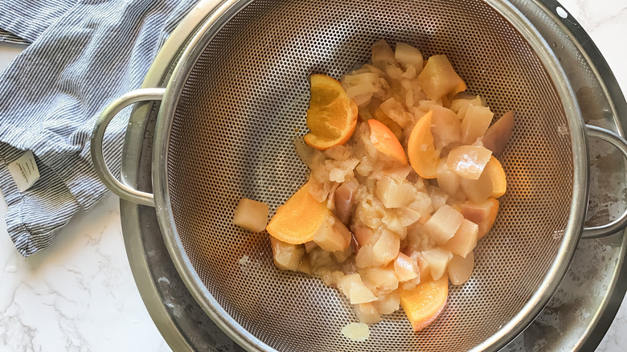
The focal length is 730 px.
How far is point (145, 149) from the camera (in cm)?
47.1
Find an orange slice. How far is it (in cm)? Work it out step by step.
Pixel: (329, 113)
Endpoints: (327, 75), (329, 147)
Size in the image = sqrt((329 - 327)**2 + (147 - 75)**2) = 72 px
Real size ~ 4.9 cm
Distance = focal length * real size / size in the image = 730 * 4.9 / 72 = 49.7 cm
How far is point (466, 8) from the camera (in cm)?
47.5
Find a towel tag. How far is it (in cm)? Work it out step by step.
Pixel: (24, 171)
Endpoints: (22, 191), (27, 150)
Size in the image = sqrt((27 - 22)**2 + (191 - 150)**2) = 41 px
Real size ~ 2.9 cm
Distance = focal length * real size / size in the image = 730 * 2.9 / 41 = 51.6 cm
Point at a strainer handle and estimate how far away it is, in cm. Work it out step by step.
Pixel: (100, 136)
Endpoints: (116, 194), (124, 94)
Size in the image = sqrt((124 - 116)**2 + (194 - 94)**2) = 100 px
Real size ~ 5.9 cm
Distance = focal length * real size / size in the image = 730 * 5.9 / 100 = 43.1 cm
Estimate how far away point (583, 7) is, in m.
0.52
